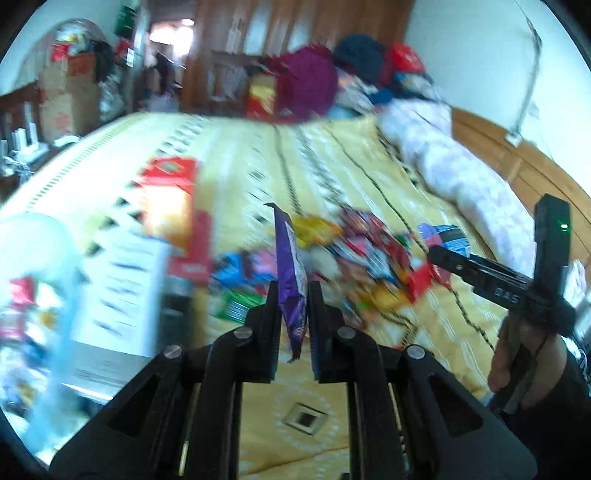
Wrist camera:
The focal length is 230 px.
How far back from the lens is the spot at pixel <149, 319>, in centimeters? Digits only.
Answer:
13.7
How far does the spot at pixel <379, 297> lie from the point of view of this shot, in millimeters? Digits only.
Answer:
352
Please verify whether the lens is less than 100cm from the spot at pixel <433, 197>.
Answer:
yes
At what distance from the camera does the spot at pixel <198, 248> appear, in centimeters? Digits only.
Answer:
36.2
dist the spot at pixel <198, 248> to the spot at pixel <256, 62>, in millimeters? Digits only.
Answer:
1749
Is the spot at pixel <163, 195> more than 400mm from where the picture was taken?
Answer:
no
